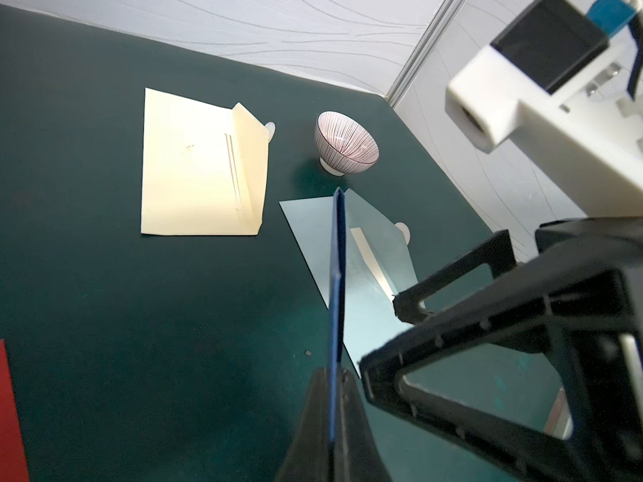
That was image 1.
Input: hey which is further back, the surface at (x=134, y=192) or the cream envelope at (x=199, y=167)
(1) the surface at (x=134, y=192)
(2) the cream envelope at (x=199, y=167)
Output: 2
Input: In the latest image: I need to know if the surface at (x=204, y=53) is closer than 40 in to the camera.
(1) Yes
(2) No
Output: 1
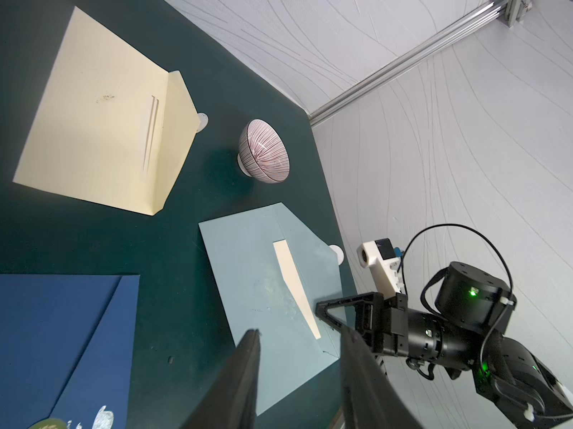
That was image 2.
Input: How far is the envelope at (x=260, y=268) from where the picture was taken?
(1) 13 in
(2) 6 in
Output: 1
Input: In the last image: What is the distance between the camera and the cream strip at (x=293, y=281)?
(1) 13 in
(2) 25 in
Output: 1
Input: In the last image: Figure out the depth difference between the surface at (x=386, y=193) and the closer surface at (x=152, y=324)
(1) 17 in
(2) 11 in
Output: 1
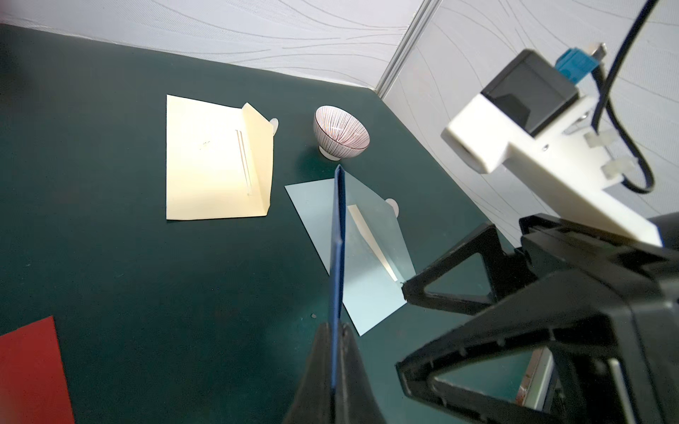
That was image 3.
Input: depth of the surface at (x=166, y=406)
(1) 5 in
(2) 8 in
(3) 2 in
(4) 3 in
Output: 2
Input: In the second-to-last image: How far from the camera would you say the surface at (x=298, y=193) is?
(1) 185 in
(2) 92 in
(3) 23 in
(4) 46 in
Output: 3
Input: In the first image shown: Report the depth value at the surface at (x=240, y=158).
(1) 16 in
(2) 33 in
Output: 1
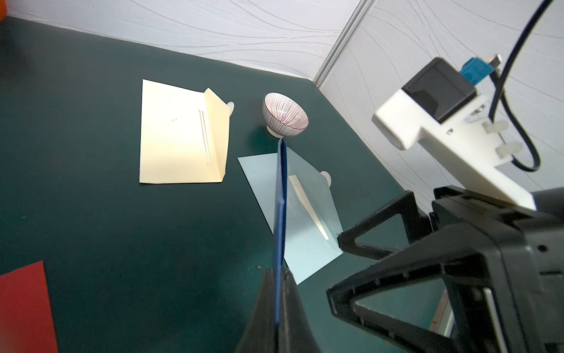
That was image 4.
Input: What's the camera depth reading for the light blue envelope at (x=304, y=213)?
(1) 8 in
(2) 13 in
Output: 2
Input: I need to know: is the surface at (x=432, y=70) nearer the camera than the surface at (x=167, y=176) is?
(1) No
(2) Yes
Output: 2
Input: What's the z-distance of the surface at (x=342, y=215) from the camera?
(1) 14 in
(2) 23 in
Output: 1
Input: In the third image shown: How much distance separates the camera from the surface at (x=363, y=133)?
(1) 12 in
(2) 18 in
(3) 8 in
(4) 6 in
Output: 2
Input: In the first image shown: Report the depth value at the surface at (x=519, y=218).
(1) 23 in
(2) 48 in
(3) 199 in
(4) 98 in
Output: 1
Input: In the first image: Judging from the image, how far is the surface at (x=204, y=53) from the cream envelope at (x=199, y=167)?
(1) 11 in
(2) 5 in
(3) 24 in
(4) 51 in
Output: 1
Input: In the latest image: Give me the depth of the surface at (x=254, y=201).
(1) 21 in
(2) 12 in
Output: 2
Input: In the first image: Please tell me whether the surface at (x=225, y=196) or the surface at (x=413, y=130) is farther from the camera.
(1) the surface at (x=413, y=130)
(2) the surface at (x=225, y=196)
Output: 1
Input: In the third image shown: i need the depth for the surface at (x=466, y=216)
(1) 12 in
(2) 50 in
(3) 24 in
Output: 3
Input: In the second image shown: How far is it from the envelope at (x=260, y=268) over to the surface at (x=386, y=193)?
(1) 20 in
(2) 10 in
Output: 1
